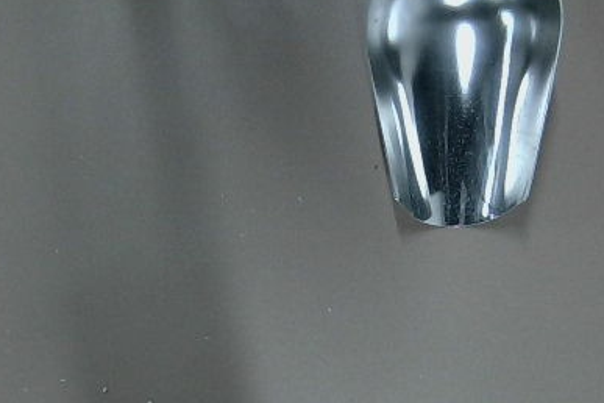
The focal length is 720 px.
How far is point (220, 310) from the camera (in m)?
0.40
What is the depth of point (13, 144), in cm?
41.0
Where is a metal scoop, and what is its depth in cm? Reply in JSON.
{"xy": [465, 5], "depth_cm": 36.2}
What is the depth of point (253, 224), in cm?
40.3
